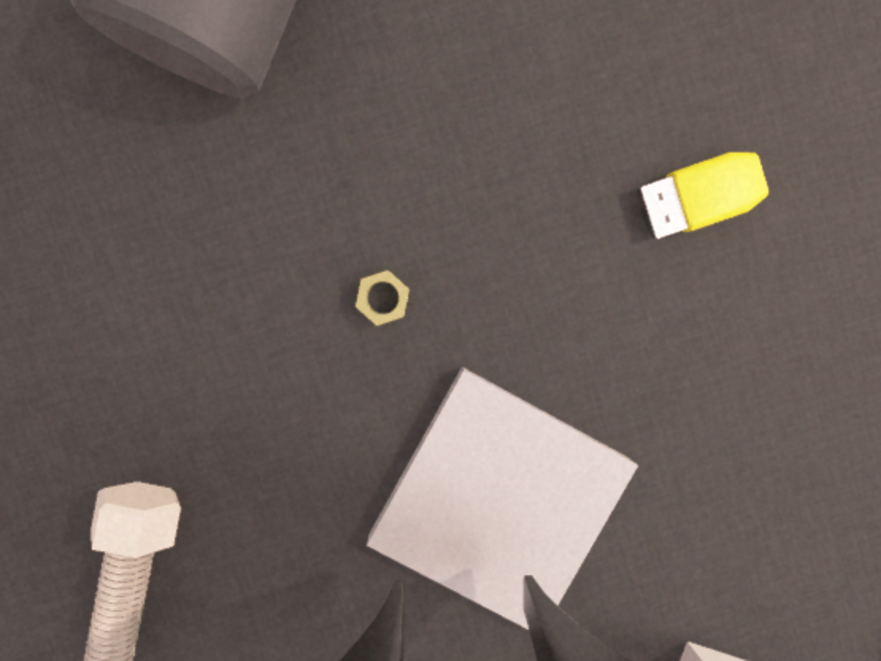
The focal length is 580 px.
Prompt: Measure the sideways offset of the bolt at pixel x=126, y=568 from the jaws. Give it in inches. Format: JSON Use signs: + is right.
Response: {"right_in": -3.4}

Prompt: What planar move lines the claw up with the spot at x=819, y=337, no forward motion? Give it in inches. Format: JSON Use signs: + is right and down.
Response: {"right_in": 4.0, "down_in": -2.3}

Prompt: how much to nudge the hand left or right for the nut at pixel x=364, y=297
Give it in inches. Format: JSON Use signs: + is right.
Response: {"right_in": -1.0}

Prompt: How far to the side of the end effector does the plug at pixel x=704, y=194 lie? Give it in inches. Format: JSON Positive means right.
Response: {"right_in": 2.5}

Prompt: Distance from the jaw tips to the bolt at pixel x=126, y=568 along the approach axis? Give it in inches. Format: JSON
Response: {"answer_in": 0.3}

